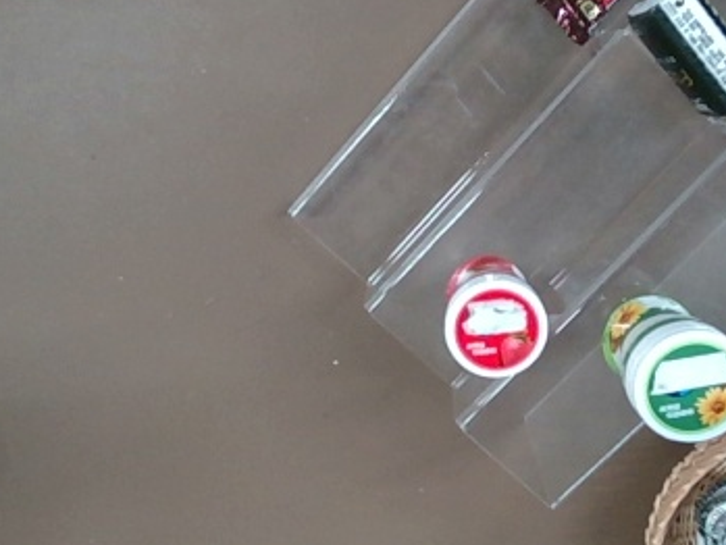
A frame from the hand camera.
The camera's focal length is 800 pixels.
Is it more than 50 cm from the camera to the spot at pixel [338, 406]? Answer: Yes
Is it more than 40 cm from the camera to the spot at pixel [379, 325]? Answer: Yes
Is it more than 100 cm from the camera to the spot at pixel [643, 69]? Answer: No
